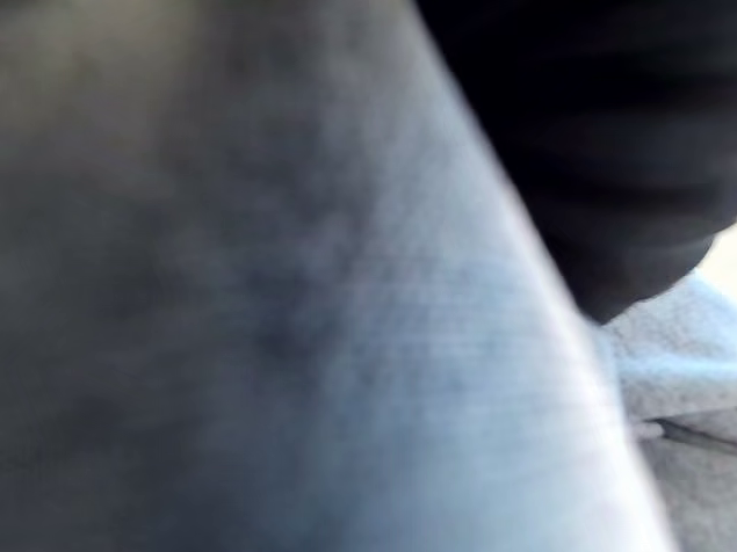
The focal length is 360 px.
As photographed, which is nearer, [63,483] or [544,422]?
[63,483]

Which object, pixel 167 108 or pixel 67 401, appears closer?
pixel 67 401

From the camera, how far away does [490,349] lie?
0.198 feet

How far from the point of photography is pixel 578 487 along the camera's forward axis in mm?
55

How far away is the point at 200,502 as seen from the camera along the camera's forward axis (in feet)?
0.144

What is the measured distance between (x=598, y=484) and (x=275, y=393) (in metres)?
0.055

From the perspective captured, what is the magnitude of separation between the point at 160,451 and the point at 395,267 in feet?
0.136

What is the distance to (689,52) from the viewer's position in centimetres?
5.8

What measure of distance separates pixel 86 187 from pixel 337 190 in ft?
0.125

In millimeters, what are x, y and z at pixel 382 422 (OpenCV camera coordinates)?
(2, 21, 50)

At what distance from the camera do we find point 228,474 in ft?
0.151

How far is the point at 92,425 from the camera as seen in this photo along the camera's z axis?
0.131 ft

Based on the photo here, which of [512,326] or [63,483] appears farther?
[512,326]

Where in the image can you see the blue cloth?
[347, 345]

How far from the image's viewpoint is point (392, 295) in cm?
6.0

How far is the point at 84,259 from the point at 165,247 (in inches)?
0.42

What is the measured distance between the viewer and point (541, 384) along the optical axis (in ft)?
0.202

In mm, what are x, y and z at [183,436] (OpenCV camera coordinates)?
(-24, 21, 48)
